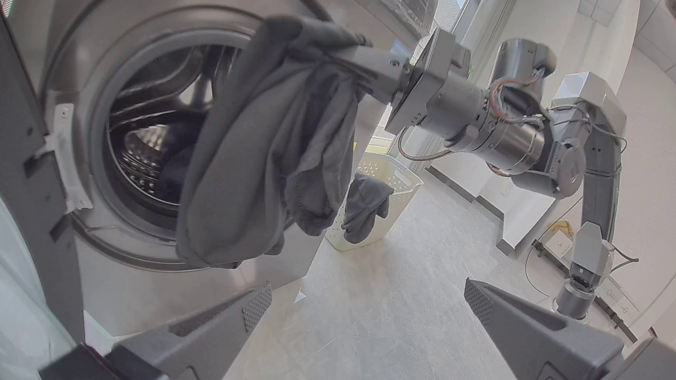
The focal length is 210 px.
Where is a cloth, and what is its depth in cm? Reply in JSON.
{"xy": [367, 202], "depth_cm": 63.4}
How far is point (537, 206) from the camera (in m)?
1.431
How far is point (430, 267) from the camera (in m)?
0.981
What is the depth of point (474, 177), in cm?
216.7
